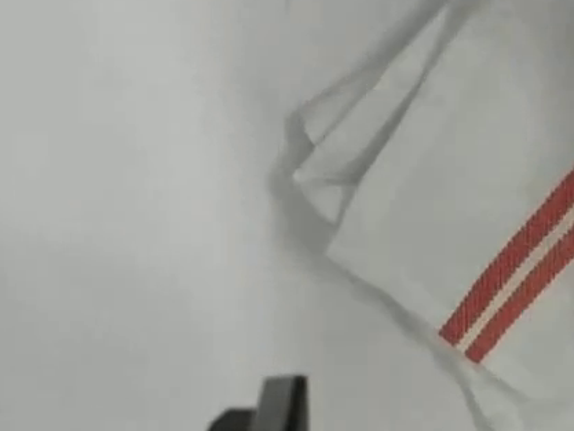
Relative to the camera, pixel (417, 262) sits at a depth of 42.1 centimetres.
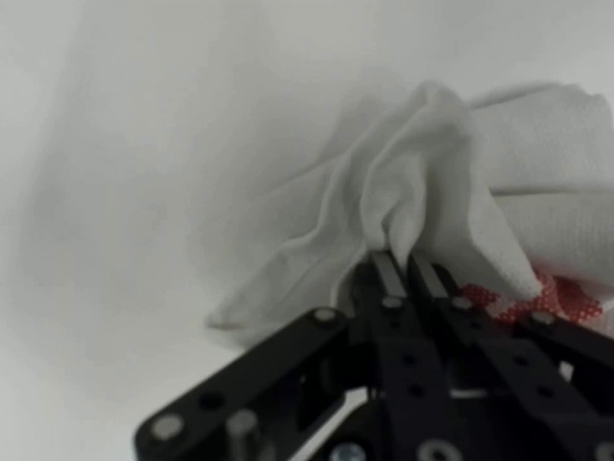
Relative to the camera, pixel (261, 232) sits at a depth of 18.7 centimetres.
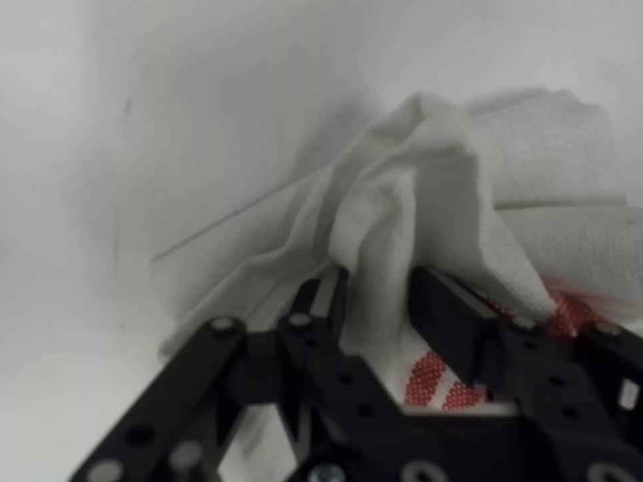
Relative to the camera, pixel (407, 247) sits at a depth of 15.6 centimetres.
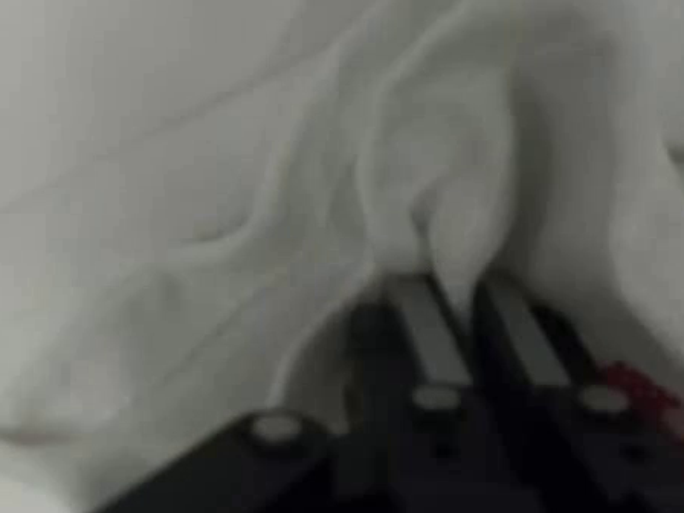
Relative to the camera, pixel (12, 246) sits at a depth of 19.0 centimetres.
